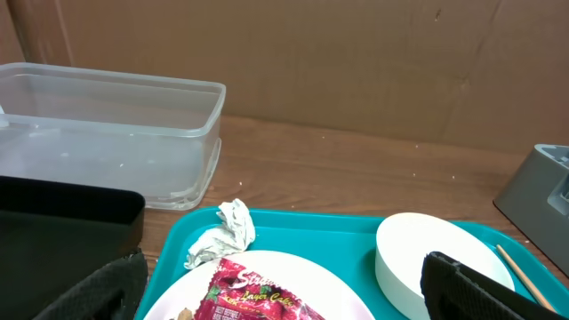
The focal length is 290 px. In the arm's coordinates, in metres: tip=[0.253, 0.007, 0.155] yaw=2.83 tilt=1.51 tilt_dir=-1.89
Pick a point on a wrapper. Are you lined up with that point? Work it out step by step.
Wrapper: at (259, 293)
Where the gripper would land if lowered straight down: below the image
Error right in the image ~ -0.002 m
Error up in the image ~ 0.066 m
Image right, in the arm's axes = (cos(yaw), sin(yaw)) = (cos(2.83), sin(2.83)) = (-0.952, 0.307)
Image up, in the arm's axes = (-sin(yaw), cos(yaw)) = (-0.307, -0.952)
Move = error right * image right + error up * image up = -0.002 * (-0.952, 0.307) + 0.066 * (-0.307, -0.952) = (-0.018, -0.063) m
New position = tip + move = (0.253, 0.007) + (-0.018, -0.063) = (0.235, -0.056) m
Distance to move = sqrt((-0.018)**2 + (-0.063)**2) = 0.066 m
Lined up (within 0.02 m)? 0.066 >= 0.02, so no
